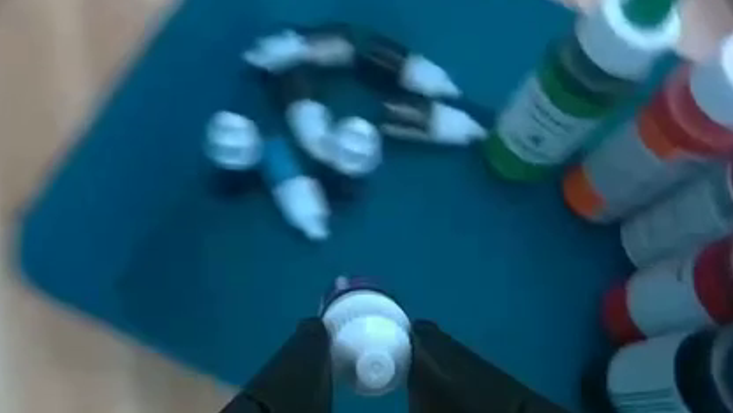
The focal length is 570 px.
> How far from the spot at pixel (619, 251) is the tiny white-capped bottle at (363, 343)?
0.211 meters
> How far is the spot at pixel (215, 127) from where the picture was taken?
0.217 meters
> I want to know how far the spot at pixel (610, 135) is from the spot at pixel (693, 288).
0.071 meters
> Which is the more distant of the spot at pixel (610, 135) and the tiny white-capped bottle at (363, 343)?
the spot at pixel (610, 135)
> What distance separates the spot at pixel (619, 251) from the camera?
0.274 meters
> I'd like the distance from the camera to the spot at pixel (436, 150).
0.278 meters
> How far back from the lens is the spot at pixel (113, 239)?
0.223 meters
